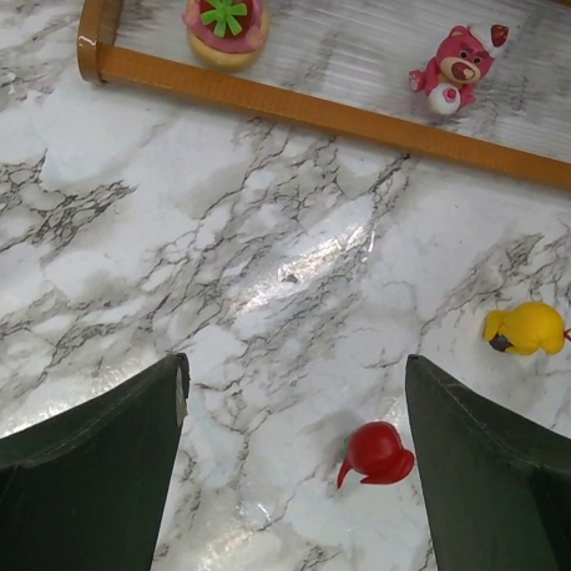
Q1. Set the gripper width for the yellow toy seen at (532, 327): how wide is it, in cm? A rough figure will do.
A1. approx. 3cm

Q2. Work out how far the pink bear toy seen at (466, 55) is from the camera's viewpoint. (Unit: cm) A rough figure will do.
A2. approx. 32cm

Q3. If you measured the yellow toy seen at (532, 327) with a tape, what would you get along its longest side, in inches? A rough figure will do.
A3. approx. 2in

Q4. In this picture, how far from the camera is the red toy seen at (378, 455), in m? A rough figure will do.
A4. approx. 0.28m

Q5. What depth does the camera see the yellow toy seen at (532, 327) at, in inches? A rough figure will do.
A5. approx. 13in

